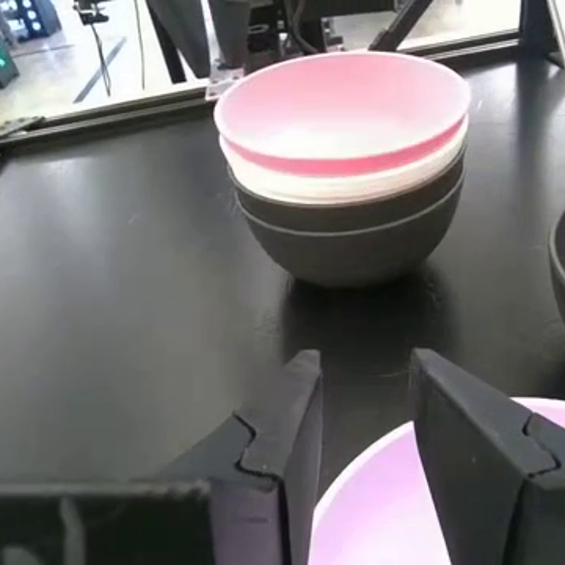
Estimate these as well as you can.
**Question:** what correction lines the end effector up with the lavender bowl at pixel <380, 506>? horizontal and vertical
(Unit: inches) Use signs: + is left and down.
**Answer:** [-0.4, 3.2]

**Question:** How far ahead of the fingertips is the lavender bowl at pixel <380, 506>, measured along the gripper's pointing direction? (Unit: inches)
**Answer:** 1.9

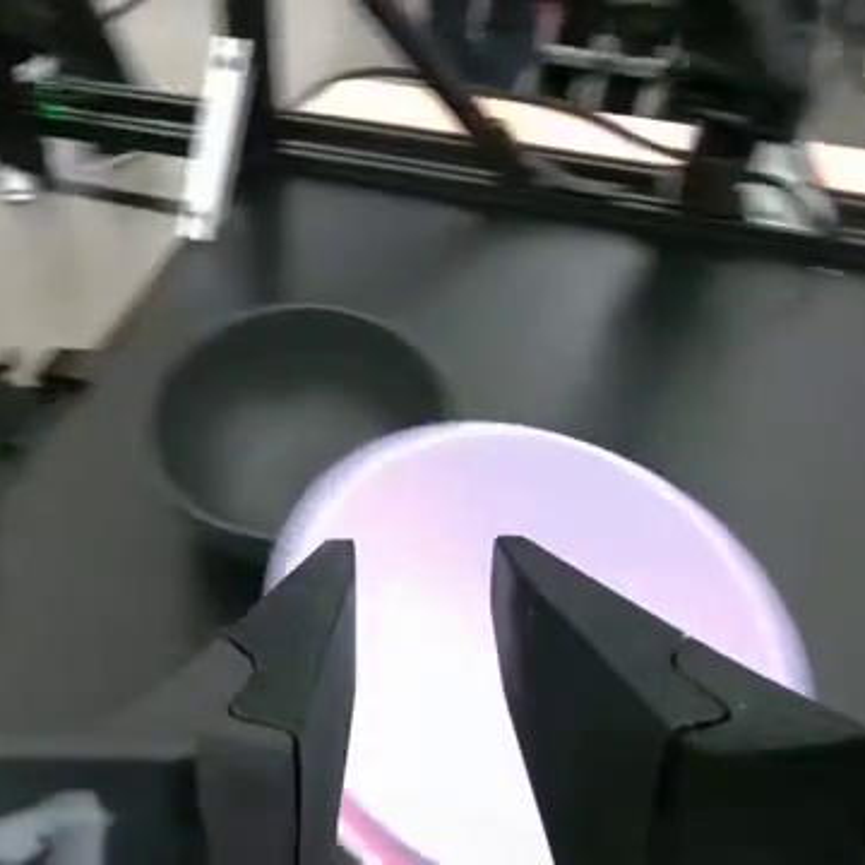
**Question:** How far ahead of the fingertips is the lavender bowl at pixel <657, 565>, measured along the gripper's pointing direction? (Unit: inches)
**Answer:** 5.0

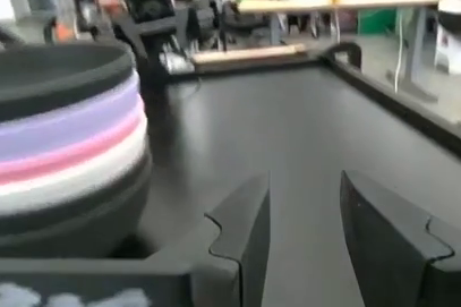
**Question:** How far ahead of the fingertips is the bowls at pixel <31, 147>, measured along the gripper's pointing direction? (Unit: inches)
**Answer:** 3.4

